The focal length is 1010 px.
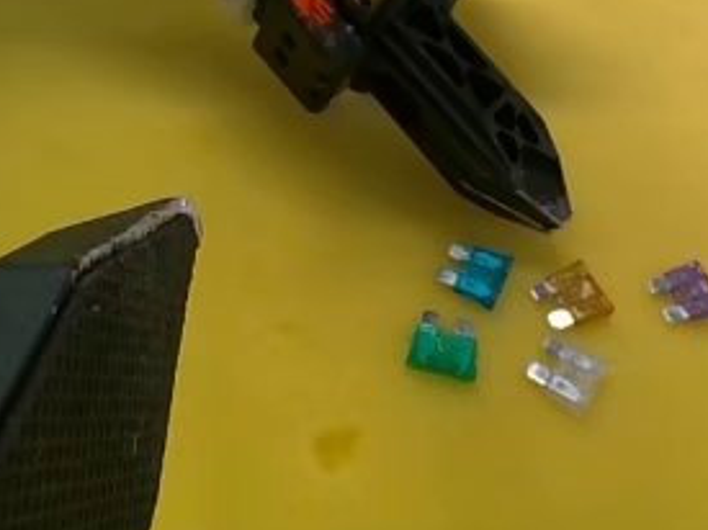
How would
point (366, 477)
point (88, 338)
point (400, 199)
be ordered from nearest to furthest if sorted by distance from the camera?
point (88, 338) → point (366, 477) → point (400, 199)

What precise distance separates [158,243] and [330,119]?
0.223 metres

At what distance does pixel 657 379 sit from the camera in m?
0.278

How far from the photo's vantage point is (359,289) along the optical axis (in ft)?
0.913

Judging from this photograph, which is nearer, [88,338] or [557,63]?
[88,338]

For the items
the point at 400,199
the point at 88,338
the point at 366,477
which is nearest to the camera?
the point at 88,338

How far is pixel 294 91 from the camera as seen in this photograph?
0.288 meters

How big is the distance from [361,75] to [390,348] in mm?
74

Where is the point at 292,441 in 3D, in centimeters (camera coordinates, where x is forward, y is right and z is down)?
(25.0, -1.4, 4.1)

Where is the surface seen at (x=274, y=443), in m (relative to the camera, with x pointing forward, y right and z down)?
(0.248, -0.018, 0.042)

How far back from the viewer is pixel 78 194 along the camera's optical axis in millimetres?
281

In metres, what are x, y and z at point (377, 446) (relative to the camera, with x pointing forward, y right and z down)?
(0.252, 0.006, 0.044)

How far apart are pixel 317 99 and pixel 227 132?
0.034 meters

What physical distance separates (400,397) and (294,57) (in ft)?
0.313

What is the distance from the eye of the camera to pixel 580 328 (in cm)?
28.3

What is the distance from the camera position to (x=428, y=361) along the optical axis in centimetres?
26.4

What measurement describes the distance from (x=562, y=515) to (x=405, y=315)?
0.065m

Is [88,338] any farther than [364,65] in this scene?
No

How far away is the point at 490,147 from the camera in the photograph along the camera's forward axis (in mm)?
272

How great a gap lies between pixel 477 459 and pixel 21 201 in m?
0.136

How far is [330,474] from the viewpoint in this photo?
24.6cm

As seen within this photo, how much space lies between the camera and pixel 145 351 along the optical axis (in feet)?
0.303
